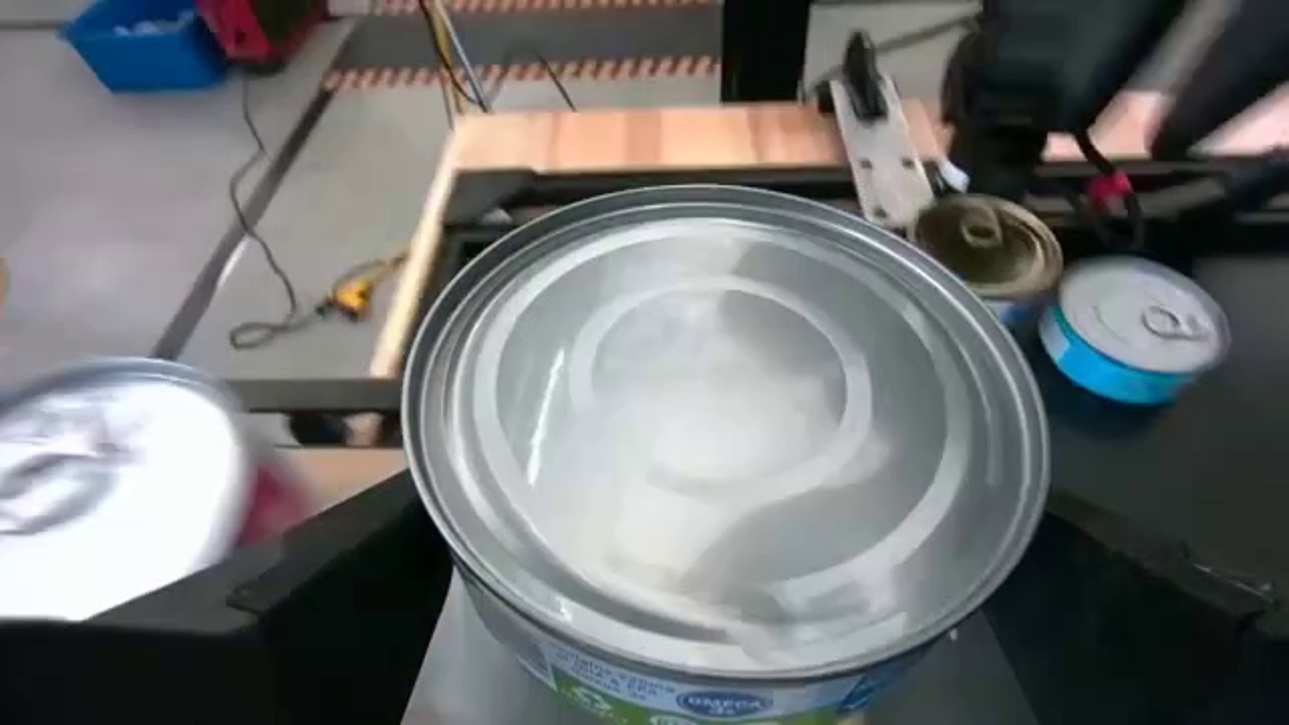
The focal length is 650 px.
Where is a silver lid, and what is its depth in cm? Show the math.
Position in the image: (728, 431)
Opposite edges: (410, 368), (1042, 495)
Apparent span = sqrt((1042 - 410)^2 + (495 - 368)^2) = 645 px
Actual span: about 8.2 cm
Distance from the camera = focal length * actual span / apparent span = 650 * 8.2 / 645 = 8.3 cm
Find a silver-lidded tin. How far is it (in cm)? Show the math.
Position in the image: (981, 234)
Opposite edges: (940, 199), (1046, 292)
Apparent span = sqrt((1046 - 940)^2 + (292 - 199)^2) = 141 px
Actual span: about 8.7 cm
Distance from the camera = focal length * actual span / apparent span = 650 * 8.7 / 141 = 40.1 cm
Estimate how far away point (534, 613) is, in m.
0.07
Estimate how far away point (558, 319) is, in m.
0.10
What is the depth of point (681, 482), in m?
0.08
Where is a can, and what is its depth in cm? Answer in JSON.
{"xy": [1134, 333], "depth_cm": 35.5}
